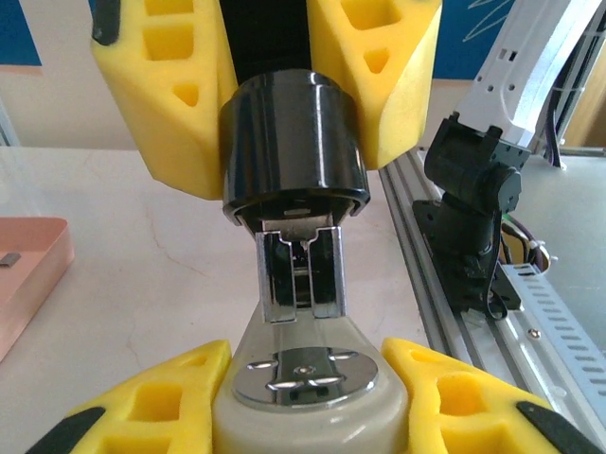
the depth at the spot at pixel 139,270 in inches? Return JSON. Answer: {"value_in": 15.7}
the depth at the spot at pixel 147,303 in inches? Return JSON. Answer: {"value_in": 14.2}
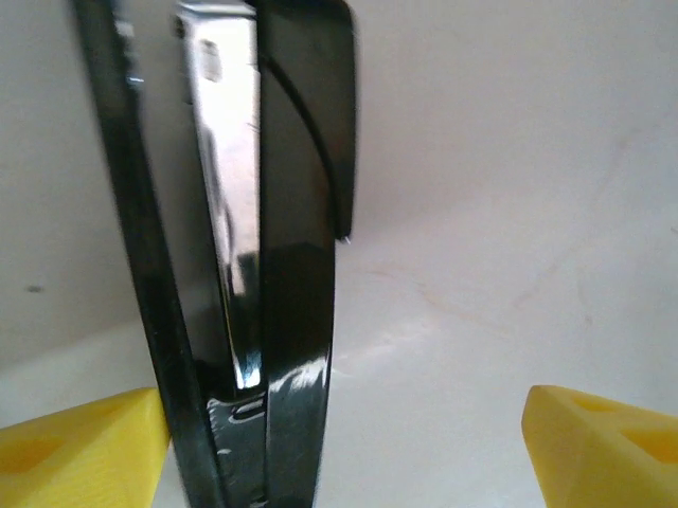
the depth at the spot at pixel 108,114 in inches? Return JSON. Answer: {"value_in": 3.0}
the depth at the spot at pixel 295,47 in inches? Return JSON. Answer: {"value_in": 3.6}
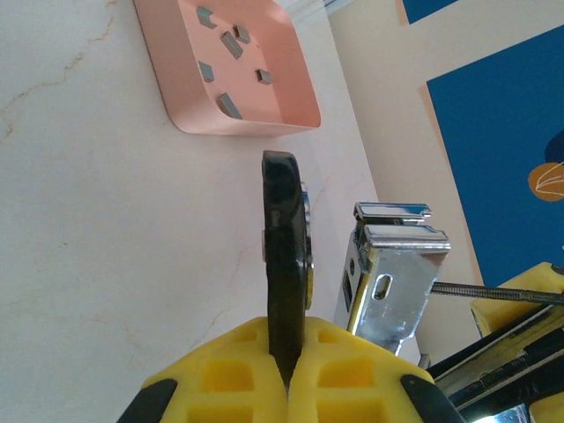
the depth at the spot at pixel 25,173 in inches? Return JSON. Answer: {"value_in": 6.2}
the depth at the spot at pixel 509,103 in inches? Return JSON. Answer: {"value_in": 22.2}
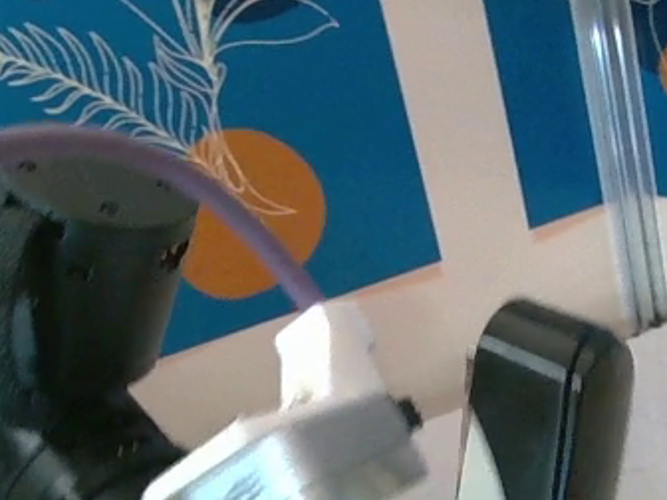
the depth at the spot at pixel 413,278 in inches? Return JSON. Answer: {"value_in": 32.4}
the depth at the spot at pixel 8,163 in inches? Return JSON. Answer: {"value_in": 8.3}
